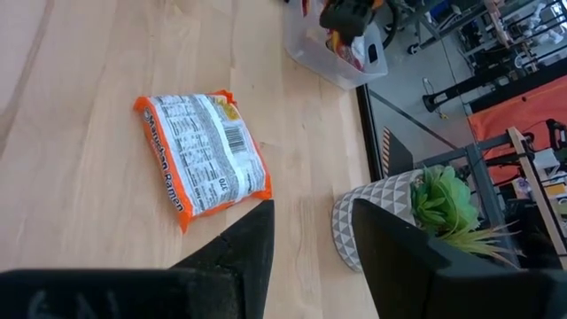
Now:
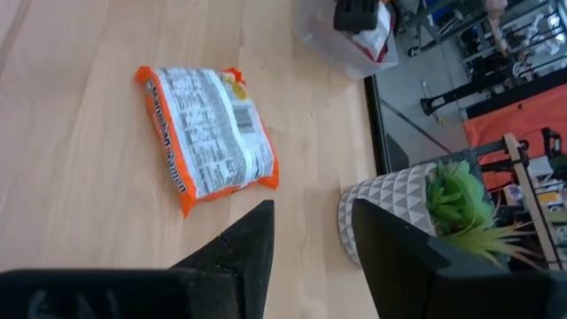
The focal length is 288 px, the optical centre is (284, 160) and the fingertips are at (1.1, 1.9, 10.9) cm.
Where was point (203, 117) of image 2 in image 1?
[196, 140]
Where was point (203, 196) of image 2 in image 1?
[200, 214]
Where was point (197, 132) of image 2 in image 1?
[191, 155]
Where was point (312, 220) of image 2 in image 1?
[306, 228]
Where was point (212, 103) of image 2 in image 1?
[204, 126]
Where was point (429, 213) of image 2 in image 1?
[414, 218]
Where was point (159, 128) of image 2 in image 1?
[157, 154]
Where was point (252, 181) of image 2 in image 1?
[245, 196]
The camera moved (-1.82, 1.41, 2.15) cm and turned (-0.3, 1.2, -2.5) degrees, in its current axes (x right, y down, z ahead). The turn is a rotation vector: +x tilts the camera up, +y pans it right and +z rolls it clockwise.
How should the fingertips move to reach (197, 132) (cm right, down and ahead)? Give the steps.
Same point in image 1: (191, 155)
Lens distortion: small
Corrected for the turn = (191, 155) rotated by (0.3, -1.2, 2.5) degrees = (185, 149)
Shift in y = 149 - 132 = 17 px
Pixels from centre = 149 - 160 = -11 px
Depth = (focal length * move down - pixels from centre * move ahead) / shift = (288 * 1.41 - (-11) * 2.15) / 17 = (406.08 - (-23.65)) / 17 = 429.73 / 17 = 25.3 cm
Right of the camera = (x - centre x) * depth / focal length = (197 - 284) * 25.3 / 288 = -7.6 cm
Down from the camera = (y - centre y) * depth / focal length = (132 - 160) * 25.3 / 288 = -2.5 cm
Offset = (right, down, depth) - fingertips = (-7.6, -2.5, 25.3) - (1.1, 1.9, 10.9) = (-8.7, -4.4, 14.4) cm
If I closed now, would that point be between the fingertips? no
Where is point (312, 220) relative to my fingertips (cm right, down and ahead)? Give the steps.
Same point in image 1: (306, 228)
Lens distortion: small
Corrected for the turn = (306, 228) rotated by (0.3, -1.2, 2.5) degrees = (297, 227)
Shift in x = 297 - 312 = -15 px
Pixels from centre = 297 - 284 = 13 px
Depth = (focal length * move right - pixels from centre * move ahead) / shift = (288 * (-1.82) - 13 * 2.15) / (-15) = (-524.16 - 27.95) / (-15) = -552.11 / (-15) = 36.8 cm
Right of the camera = (x - centre x) * depth / focal length = (312 - 284) * 36.8 / 288 = 3.6 cm
Down from the camera = (y - centre y) * depth / focal length = (220 - 160) * 36.8 / 288 = 7.7 cm
Offset = (right, down, depth) - fingertips = (3.6, 7.7, 36.8) - (1.1, 1.9, 10.9) = (2.5, 5.8, 25.9) cm
If I closed now, would that point be between the fingertips? no
